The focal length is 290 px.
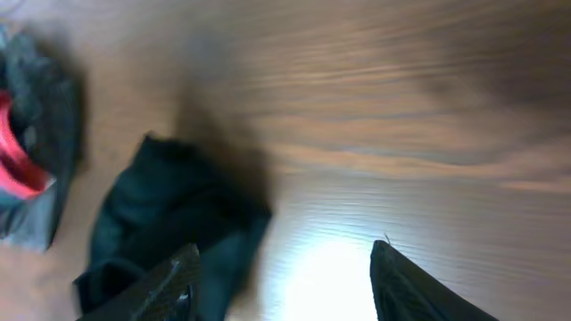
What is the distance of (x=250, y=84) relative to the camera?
283 mm

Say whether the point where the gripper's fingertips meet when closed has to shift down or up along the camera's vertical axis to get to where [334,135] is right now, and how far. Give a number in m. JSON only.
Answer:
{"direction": "up", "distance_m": 0.054}

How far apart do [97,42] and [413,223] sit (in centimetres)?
46.3

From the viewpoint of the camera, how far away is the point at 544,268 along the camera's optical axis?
0.177 metres

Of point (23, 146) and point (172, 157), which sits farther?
point (23, 146)

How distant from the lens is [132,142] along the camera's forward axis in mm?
367

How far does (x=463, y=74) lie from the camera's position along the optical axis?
0.655 ft

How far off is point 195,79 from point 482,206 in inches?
11.32

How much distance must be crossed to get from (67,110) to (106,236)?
0.803ft

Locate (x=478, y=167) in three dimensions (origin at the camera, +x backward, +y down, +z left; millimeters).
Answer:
(-194, 5, -133)

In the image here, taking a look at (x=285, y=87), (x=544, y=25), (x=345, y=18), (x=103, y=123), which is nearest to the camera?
(x=544, y=25)

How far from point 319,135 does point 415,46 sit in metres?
0.098

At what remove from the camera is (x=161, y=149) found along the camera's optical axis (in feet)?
0.897

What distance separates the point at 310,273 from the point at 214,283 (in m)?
0.081

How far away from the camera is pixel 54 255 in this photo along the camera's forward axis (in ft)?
1.492

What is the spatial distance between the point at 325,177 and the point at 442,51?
128mm

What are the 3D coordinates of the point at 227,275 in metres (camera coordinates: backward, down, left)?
(-0.243, 0.098, 0.047)

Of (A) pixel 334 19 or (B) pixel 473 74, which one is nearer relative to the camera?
(B) pixel 473 74

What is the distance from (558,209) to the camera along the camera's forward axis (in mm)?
175

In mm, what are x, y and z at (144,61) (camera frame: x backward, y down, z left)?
(-360, -122, 173)

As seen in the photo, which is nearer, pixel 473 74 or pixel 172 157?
pixel 473 74

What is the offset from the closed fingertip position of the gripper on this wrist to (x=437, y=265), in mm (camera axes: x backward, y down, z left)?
(-110, 41, -110)

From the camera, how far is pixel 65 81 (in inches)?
16.15

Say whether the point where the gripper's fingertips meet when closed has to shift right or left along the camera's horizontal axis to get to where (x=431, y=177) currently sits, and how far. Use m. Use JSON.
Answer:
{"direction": "right", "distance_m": 0.107}

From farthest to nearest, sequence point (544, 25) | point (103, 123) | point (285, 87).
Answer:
1. point (103, 123)
2. point (285, 87)
3. point (544, 25)

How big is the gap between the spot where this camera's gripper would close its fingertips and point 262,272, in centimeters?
19.3

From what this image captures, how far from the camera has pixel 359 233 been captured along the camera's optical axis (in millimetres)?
231
